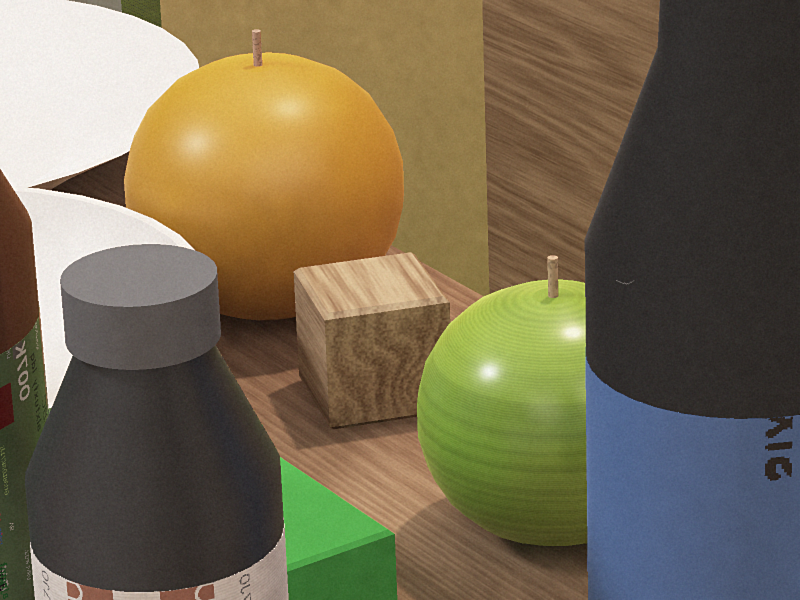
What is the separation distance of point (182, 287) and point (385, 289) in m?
0.252

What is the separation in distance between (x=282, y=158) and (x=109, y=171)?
16.7 centimetres

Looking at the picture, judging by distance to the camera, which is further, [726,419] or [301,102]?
[301,102]

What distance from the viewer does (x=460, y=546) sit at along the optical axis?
78.7cm

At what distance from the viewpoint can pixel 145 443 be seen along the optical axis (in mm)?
599

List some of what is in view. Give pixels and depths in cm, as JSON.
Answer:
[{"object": "bottle", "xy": [152, 445], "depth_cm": 59.9}]

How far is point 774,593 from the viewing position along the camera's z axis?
1.978 ft

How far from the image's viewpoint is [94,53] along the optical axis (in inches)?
42.73

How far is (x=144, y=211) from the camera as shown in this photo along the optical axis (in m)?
0.890

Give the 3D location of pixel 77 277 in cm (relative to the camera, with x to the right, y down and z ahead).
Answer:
(-6.2, -0.4, 60.5)

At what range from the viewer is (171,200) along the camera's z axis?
0.880 meters

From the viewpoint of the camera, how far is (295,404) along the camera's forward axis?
0.864 metres

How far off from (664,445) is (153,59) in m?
0.500

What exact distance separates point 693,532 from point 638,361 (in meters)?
0.035

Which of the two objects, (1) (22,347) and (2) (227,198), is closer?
(1) (22,347)

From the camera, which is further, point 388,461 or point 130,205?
point 130,205

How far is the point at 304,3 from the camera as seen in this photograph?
7.009 ft

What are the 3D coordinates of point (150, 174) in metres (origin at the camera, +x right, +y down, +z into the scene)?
(-0.070, -0.035, 0.886)
